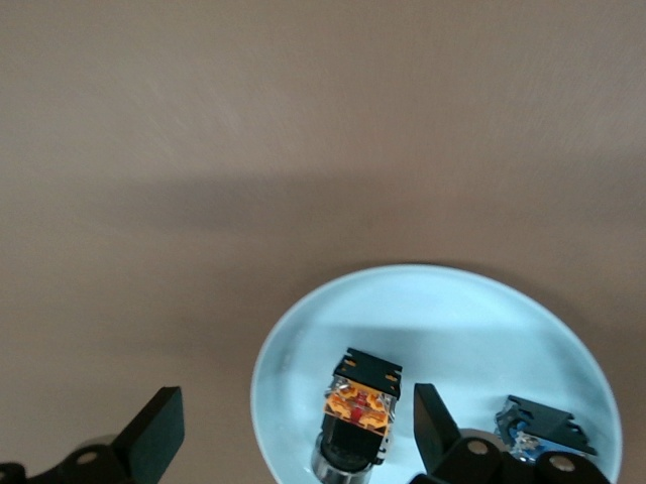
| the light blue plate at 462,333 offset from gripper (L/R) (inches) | 3.2 to the right |
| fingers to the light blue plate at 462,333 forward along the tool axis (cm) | 3.8 |
